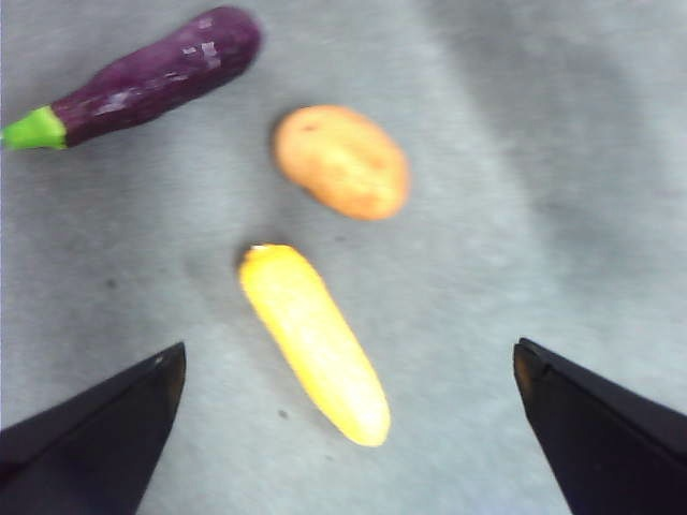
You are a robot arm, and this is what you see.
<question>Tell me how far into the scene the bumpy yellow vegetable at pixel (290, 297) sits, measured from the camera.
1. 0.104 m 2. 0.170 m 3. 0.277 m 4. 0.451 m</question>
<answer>3</answer>
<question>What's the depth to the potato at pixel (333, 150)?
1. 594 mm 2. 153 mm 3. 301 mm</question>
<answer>3</answer>
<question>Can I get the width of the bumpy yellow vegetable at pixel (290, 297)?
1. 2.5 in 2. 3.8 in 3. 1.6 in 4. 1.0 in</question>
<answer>3</answer>
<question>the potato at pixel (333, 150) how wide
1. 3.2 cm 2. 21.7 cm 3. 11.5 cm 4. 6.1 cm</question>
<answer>4</answer>
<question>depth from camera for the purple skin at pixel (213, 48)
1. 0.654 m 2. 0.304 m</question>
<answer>2</answer>
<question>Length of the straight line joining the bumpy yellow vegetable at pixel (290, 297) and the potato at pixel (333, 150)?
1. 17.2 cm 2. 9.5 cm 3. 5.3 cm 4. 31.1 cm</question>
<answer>2</answer>
